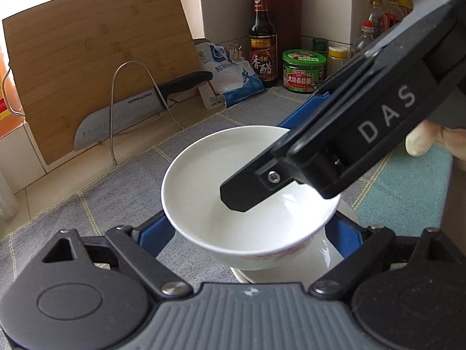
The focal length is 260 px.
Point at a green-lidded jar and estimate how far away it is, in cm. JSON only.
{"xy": [303, 66], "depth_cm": 54.9}
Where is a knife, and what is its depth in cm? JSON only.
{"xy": [139, 107], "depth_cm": 41.5}
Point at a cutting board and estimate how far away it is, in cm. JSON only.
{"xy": [66, 46], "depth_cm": 31.2}
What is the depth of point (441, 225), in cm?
26.2
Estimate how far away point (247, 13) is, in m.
0.622
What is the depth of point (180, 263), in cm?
24.8
